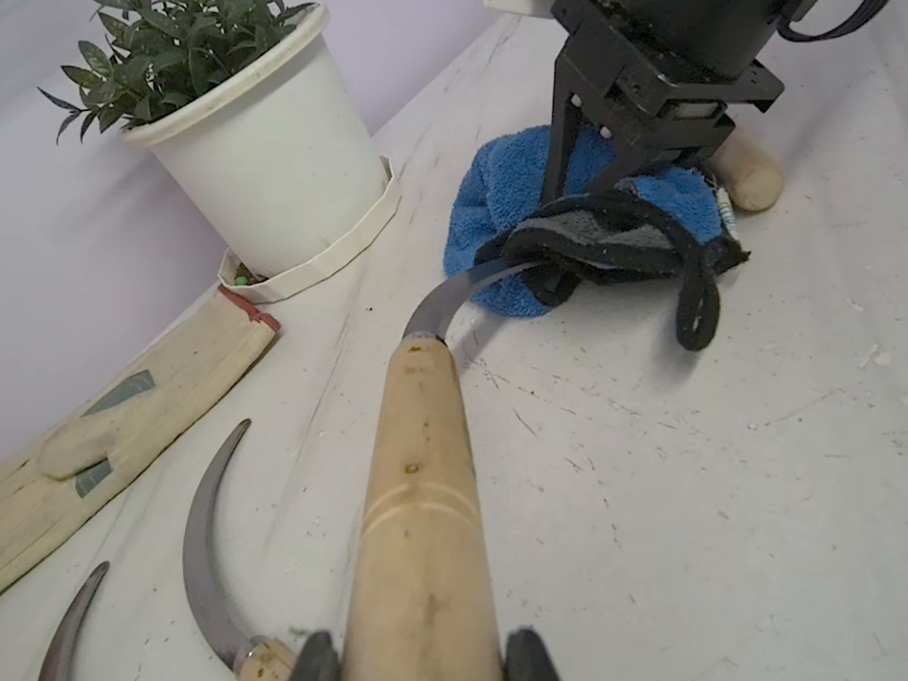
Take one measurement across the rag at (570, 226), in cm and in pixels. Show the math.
Real size ≈ 15.4 cm
Edge pixels: (454, 205), (745, 259)
Size in pixels = √((745 − 454)² + (259 − 205)²) = 296 px
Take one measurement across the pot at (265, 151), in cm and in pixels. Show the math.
Real size ≈ 12.5 cm
Edge pixels: (228, 79), (335, 241)
Size in pixels = √((335 − 228)² + (241 − 79)²) = 194 px
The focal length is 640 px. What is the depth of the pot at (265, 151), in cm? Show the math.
Depth = focal length × real size / size in pixels = 640 × 12.5 / 194 = 41.2 cm
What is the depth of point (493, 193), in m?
0.336
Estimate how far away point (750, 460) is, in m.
0.214
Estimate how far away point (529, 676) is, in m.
0.075
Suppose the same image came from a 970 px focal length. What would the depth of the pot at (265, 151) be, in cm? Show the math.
Depth = focal length × real size / size in pixels = 970 × 12.5 / 194 = 62.5 cm
